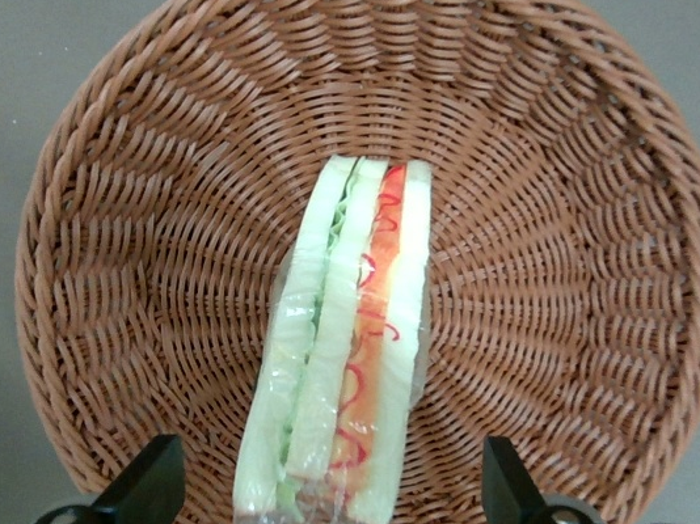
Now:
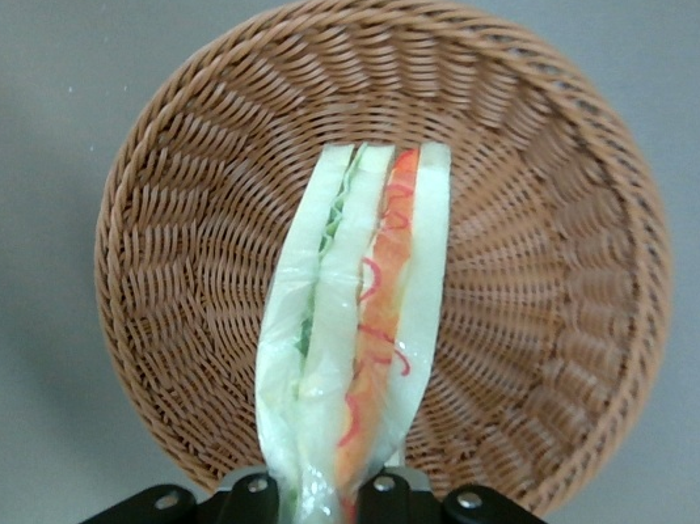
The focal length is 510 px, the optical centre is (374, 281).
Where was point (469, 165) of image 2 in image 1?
[489, 160]
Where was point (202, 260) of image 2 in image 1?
[159, 264]
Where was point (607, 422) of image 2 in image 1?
[655, 451]
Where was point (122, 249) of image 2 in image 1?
[58, 244]
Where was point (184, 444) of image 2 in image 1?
hidden
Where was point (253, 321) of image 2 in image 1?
[223, 342]
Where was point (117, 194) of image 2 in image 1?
[56, 170]
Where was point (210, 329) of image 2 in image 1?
[165, 352]
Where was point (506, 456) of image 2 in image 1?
hidden
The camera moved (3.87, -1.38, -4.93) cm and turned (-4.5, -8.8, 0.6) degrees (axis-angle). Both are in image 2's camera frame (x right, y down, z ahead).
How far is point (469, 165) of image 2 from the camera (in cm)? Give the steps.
Match in image 1: (489, 160)
Lens distortion: small
Corrected for the turn = (489, 160) rotated by (4.5, 8.8, -0.6) degrees = (577, 108)
Parallax in x = 577 - 469 = 108 px
Pixels from centre = 577 - 374 = 203 px
Depth = (focal length * move right - pixels from centre * move ahead) / parallax = (510 * 3.87 - 203 * (-4.93)) / 108 = (1973.7 - (-1000.79)) / 108 = 2974.49 / 108 = 27.5 cm
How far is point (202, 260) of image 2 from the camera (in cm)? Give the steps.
Match in image 1: (159, 264)
Lens distortion: small
Corrected for the turn = (159, 264) rotated by (4.5, 8.8, -0.6) degrees = (245, 227)
Parallax in x = 245 - 202 = 43 px
Pixels from centre = 245 - 374 = -129 px
Depth = (focal length * move right - pixels from centre * move ahead) / parallax = (510 * 3.87 - (-129) * (-4.93)) / 43 = (1973.7 - 635.97) / 43 = 1337.73 / 43 = 31.1 cm
